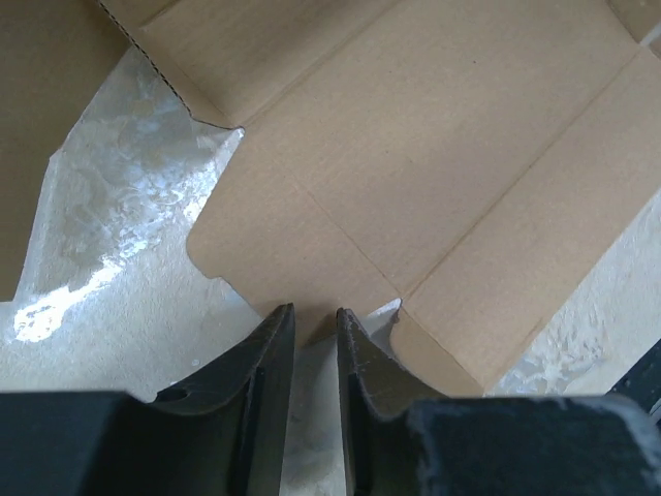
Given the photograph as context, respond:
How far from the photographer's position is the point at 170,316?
0.471 ft

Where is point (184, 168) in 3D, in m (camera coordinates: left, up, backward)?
(0.056, 0.030, -0.146)

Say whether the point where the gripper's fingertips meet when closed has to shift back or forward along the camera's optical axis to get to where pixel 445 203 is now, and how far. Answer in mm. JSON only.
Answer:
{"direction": "forward", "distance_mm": 21}

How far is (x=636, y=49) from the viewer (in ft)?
0.636

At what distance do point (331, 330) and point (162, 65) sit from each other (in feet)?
0.378

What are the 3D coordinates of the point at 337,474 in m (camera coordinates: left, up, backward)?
(0.000, -0.087, -0.156)

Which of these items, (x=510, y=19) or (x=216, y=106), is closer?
(x=216, y=106)

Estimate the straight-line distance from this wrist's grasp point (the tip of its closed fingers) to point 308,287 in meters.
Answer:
0.012

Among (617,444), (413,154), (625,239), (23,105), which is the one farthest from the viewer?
(625,239)

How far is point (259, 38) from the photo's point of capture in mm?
149

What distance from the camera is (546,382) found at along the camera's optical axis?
0.179 m

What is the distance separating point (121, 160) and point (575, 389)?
21.2 centimetres

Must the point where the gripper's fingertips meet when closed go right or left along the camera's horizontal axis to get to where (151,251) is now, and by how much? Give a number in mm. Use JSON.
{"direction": "left", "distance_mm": 58}

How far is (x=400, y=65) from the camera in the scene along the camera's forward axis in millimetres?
166

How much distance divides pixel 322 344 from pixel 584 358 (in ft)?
0.404

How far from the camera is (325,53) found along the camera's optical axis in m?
0.156

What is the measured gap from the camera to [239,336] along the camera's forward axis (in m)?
0.149

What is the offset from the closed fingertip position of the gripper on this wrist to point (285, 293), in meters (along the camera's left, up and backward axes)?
(0.011, 0.008, -0.003)

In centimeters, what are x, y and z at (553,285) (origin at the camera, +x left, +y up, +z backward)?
(-9.7, -1.5, -18.0)

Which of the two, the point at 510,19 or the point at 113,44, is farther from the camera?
the point at 510,19

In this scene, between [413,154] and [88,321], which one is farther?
[413,154]

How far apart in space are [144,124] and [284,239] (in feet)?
0.212

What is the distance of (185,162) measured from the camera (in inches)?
5.74

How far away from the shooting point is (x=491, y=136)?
175mm

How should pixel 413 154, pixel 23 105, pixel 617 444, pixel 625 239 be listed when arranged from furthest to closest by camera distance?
pixel 625 239 → pixel 413 154 → pixel 23 105 → pixel 617 444

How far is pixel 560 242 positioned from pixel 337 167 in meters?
0.108

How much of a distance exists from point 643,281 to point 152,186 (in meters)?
0.224
